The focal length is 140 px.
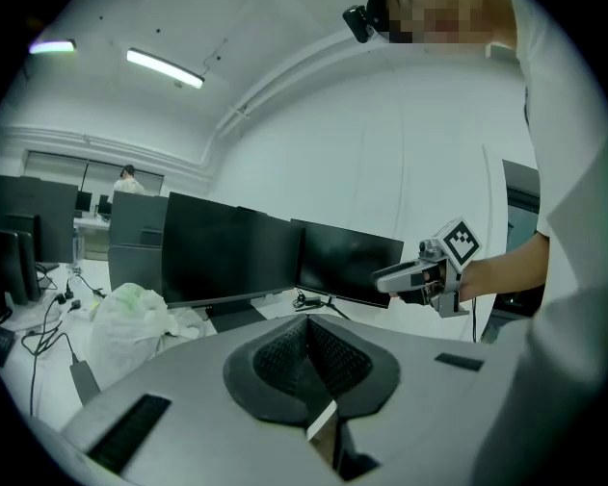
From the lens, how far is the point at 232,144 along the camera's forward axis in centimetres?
259.2

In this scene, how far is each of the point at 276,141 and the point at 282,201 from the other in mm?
887

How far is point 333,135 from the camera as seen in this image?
103.7 cm

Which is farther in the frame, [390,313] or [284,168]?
[284,168]

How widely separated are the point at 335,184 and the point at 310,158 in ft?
1.316

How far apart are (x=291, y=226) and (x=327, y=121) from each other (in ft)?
3.799

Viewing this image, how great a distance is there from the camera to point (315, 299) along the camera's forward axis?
2.672 feet

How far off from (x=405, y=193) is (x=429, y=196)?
135 mm

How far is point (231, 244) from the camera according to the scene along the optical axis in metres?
0.451

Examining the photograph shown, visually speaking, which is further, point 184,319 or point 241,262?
point 241,262

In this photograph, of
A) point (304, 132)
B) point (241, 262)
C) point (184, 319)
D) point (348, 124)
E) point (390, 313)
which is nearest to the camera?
point (184, 319)

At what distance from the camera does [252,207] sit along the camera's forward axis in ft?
5.483

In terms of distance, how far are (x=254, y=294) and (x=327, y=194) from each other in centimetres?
83.1

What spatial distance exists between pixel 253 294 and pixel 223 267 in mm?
177

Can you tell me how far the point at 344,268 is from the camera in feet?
2.390

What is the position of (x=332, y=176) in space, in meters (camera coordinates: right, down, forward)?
(0.214, -0.496, 1.013)

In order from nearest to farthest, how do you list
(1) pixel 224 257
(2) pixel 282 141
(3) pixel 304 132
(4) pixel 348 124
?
(1) pixel 224 257, (4) pixel 348 124, (3) pixel 304 132, (2) pixel 282 141

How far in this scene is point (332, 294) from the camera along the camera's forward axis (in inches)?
28.82

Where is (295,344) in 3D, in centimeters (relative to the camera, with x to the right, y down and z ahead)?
(-0.6, 6.3, 8.0)

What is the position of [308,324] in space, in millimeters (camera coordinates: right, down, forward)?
(3, 59, 97)

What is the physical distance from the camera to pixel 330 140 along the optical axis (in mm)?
1056

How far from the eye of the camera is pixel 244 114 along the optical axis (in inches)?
67.70

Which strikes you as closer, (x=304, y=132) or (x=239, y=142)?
(x=304, y=132)
